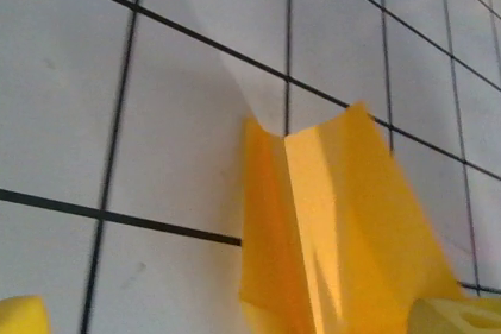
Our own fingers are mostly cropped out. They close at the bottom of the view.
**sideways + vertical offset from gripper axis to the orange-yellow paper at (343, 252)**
Right by 2.0 in, down by 2.3 in

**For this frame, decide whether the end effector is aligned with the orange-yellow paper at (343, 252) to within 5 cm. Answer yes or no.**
No

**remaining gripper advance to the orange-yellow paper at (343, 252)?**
Roughly 3.7 in

